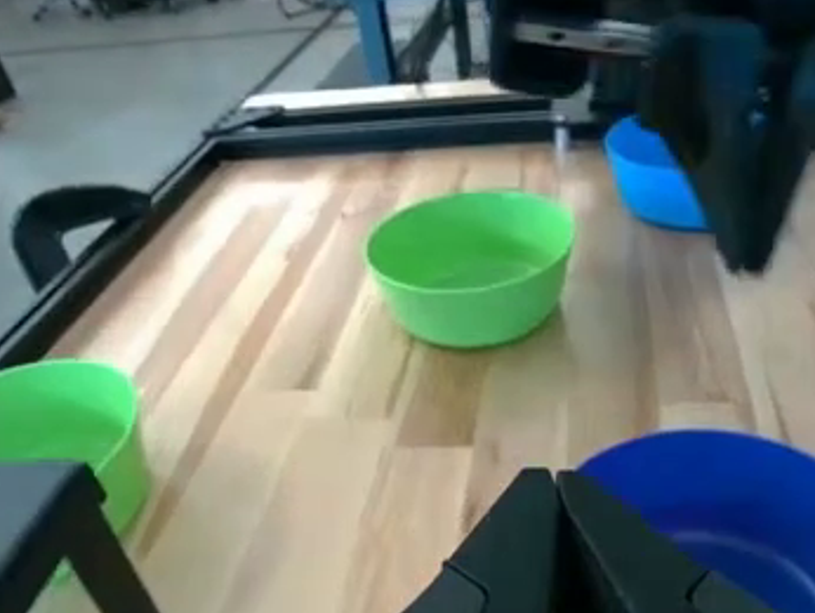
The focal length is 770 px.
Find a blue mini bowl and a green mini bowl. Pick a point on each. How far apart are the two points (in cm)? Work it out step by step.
Blue mini bowl: at (656, 187), depth ≈ 50.2 cm
Green mini bowl: at (467, 255), depth ≈ 50.0 cm
Gap in the image plane ≈ 13.2 cm
Depth gap = 50.2 - 50.0 = 0.2 cm
Distance = √(gap in the image plane² + depth gap²) = √(13.2² + 0.2²) = 13.2 cm
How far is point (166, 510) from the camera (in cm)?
36.2
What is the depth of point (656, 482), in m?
0.305
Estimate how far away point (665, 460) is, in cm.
30.3
